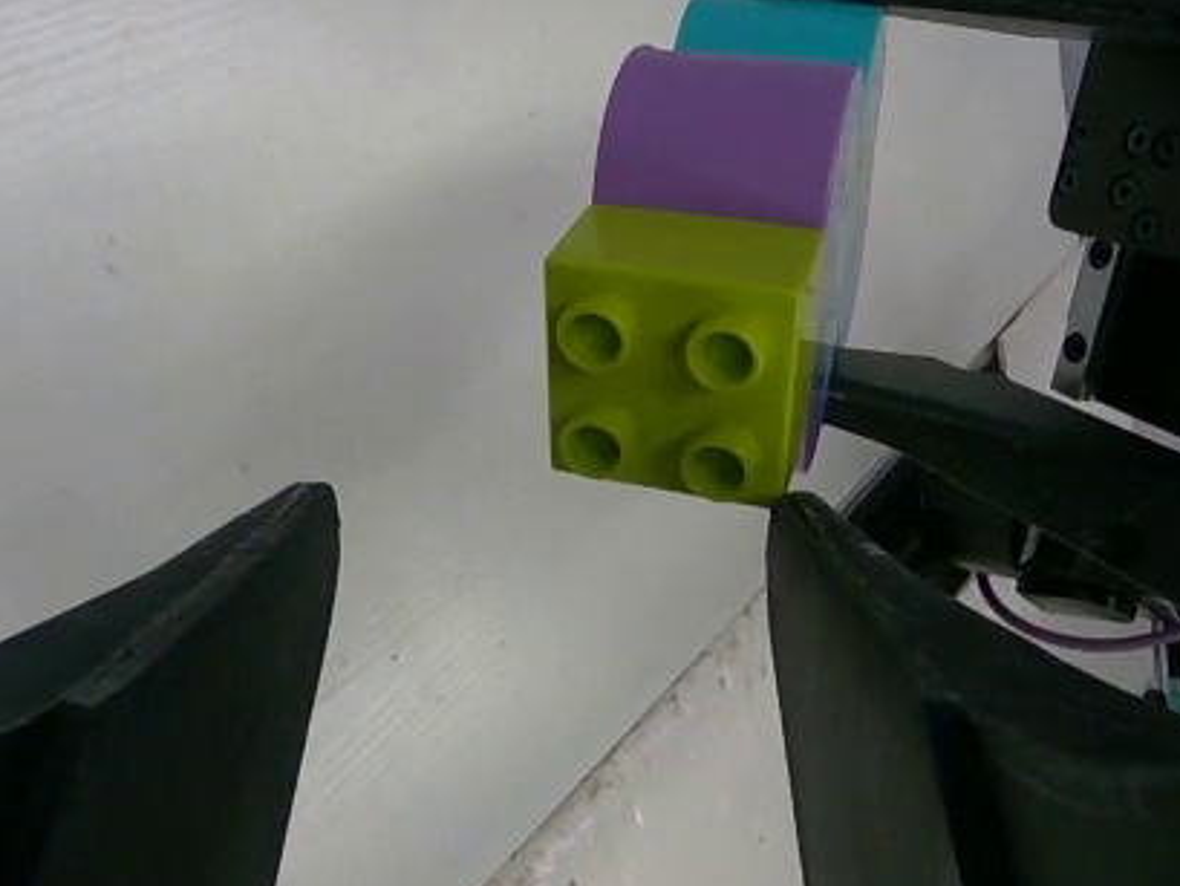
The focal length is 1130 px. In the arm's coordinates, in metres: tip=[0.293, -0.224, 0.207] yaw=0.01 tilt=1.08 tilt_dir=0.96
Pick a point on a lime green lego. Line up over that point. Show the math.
Lime green lego: pixel (676, 310)
Spot straight below the gripper: (10, 409)
Offset right in the picture ≈ 0.001 m
Offset up in the picture ≈ 0.027 m
Picture right, in the arm's axes = (cos(yaw), sin(yaw)) = (cos(0.01), sin(0.01)) = (1.000, 0.010)
Picture up, in the arm's axes = (-sin(yaw), cos(yaw)) = (-0.010, 1.000)
Move = offset right · picture right + offset up · picture up = 0.001 · (1.000, 0.010) + 0.027 · (-0.010, 1.000) = (0.001, 0.027) m
Goal = tip + move = (0.293, -0.224) + (0.001, 0.027) = (0.294, -0.197) m
Length of the move = √(0.001² + 0.027²) = 0.027 m
Lined up before moving (within 0.02 m)? 0.027 ≥ 0.02, so no
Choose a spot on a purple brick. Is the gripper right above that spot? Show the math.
Purple brick: pixel (708, 134)
Spot straight below the gripper: (10, 409)
Offset right in the picture ≈ 0.015 m
Offset up in the picture ≈ 0.050 m
Picture right, in the arm's axes = (cos(yaw), sin(yaw)) = (cos(0.01), sin(0.01)) = (1.000, 0.010)
Picture up, in the arm's axes = (-sin(yaw), cos(yaw)) = (-0.010, 1.000)
Move = offset right · picture right + offset up · picture up = 0.015 · (1.000, 0.010) + 0.050 · (-0.010, 1.000) = (0.014, 0.050) m
Goal = tip + move = (0.293, -0.224) + (0.014, 0.050) = (0.307, -0.174) m
Length of the move = √(0.014² + 0.050²) = 0.052 m
Lined up (within 0.02 m)? 0.052 ≥ 0.02, so no
